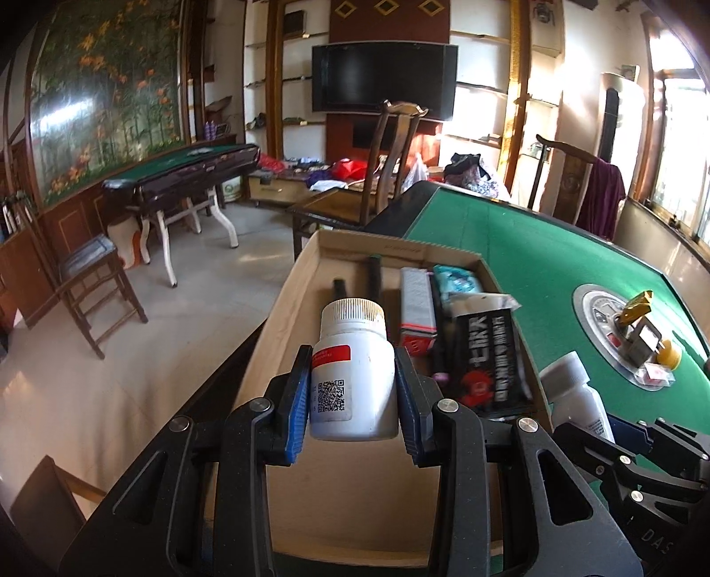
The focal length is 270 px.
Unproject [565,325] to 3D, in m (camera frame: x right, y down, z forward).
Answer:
(0.271, 0.044, 0.266)

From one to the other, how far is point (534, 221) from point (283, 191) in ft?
7.24

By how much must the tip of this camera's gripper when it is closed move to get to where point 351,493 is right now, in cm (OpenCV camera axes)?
(0.0, 8.7, 0.1)

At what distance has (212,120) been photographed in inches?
97.16

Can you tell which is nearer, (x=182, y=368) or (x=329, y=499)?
(x=329, y=499)

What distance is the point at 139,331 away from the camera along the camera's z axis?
1.19 meters

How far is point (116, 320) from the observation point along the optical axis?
121.6 cm

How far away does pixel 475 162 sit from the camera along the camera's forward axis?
159.0 cm

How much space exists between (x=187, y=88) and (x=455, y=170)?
2.92 meters

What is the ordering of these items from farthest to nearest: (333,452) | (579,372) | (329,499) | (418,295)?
(418,295) > (333,452) > (329,499) > (579,372)

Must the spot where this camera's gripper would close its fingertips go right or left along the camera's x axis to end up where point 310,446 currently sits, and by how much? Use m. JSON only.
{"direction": "left", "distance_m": 0.026}

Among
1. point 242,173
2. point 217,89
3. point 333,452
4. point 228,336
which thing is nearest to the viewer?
point 333,452

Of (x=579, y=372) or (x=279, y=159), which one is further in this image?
(x=279, y=159)

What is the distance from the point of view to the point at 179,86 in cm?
188.7

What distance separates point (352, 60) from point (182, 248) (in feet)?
6.89

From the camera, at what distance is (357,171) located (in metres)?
2.08

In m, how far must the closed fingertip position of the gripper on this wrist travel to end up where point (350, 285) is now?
0.16

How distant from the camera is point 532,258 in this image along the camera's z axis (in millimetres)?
399

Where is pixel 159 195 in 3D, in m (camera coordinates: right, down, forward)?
(-0.950, -0.476, 1.055)

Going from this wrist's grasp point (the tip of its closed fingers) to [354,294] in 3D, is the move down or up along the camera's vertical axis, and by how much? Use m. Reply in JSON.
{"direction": "up", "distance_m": 0.032}

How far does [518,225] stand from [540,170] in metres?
0.89

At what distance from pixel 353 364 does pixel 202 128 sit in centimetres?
344.7

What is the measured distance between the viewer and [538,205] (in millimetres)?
1658

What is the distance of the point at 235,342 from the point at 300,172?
175.6 cm

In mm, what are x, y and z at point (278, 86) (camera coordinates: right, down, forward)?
(-731, -2038, 2097)

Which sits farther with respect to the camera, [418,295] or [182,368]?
[182,368]

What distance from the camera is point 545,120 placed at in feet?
4.57
